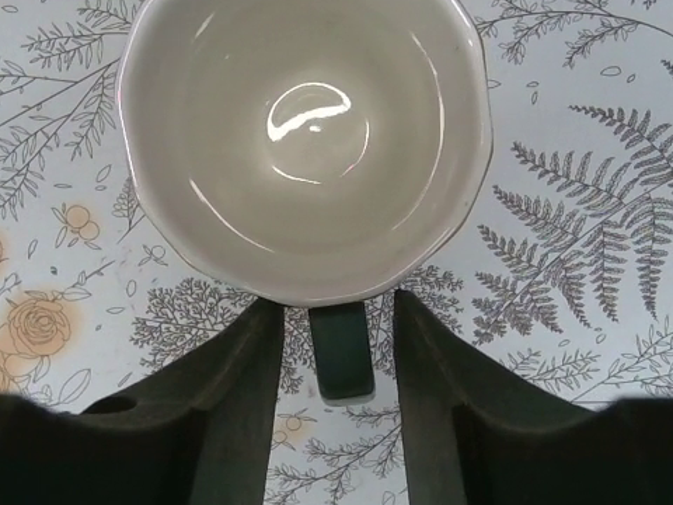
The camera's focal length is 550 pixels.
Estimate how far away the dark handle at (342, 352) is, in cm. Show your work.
Actual size ≈ 1.4 cm
Edges: (315, 356), (369, 349)
Apparent size = √((369 − 315)² + (356 − 349)²) = 54 px
Depth = focal length × actual size / apparent size = 550 × 1.4 / 54 = 14.3 cm
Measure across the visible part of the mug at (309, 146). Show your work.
Actual size ≈ 8.1 cm
Edges: (192, 264), (455, 0)
Apparent size = √((455 − 192)² + (264 − 0)²) = 373 px
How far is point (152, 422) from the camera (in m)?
0.064
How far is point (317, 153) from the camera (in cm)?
14.2
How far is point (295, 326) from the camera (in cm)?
24.2
